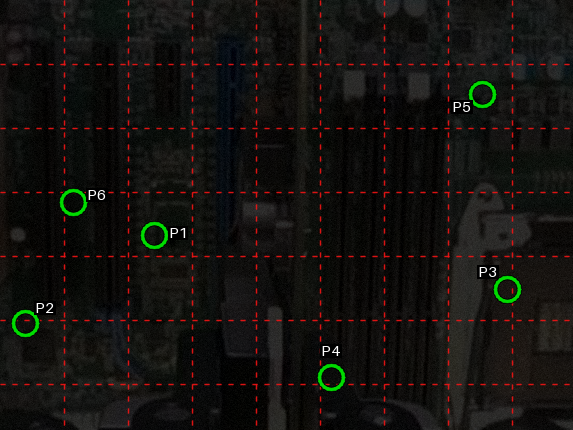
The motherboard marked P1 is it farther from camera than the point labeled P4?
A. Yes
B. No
A. Yes
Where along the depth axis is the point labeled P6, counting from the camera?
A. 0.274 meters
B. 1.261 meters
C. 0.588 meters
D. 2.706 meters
A. 0.274 meters
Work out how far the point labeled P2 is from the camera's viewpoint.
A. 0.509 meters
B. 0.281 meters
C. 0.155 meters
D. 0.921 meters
B. 0.281 meters
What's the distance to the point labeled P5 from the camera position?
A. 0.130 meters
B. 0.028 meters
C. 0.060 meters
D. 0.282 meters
D. 0.282 meters
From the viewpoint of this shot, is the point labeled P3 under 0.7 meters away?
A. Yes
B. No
A. Yes
